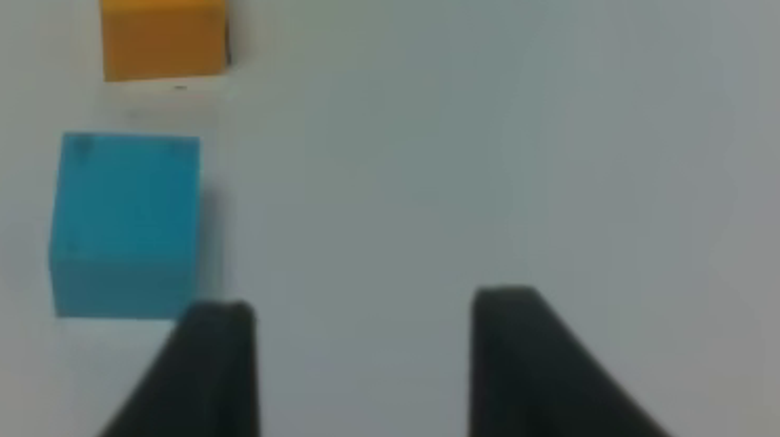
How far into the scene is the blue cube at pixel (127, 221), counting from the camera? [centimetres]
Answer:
35.7 cm.
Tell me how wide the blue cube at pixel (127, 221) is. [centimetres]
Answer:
4.0 cm.
